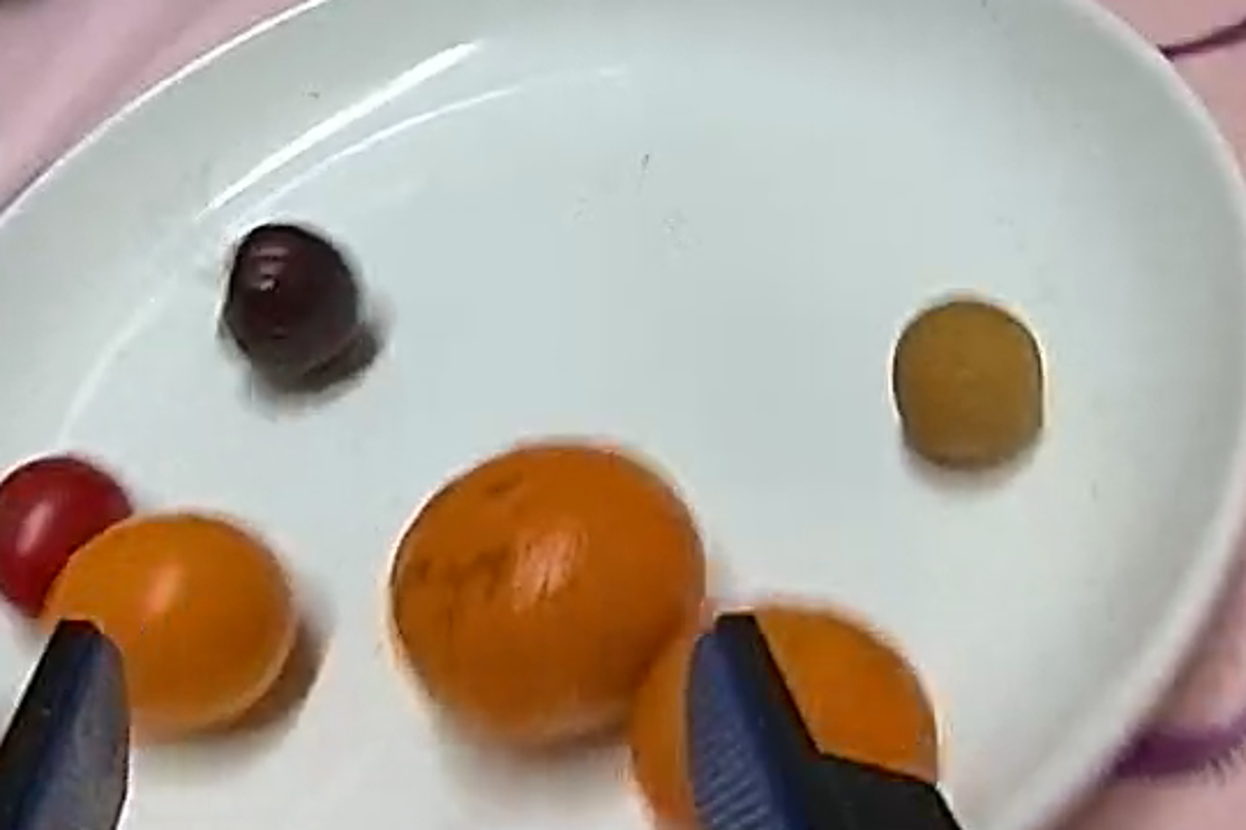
Input: With x growing to the right, is centre_x minus the orange tomato seen at column 178, row 625's x greater than zero?
Output: yes
Input: Say the dark cherry seen at column 294, row 303 is blown leftward. Does it drift toward the edge or the middle of the image?
Output: the edge
Input: Does the mandarin seen at column 548, row 591 sit sideways between the orange tomato seen at column 178, row 625 and the image's left edge?
Output: no
Input: If I put my fingers on the right side of the red tomato seen at column 51, row 526, from the camera's view, are they between the red tomato seen at column 51, row 526 and the mandarin seen at column 548, row 591?
Output: yes
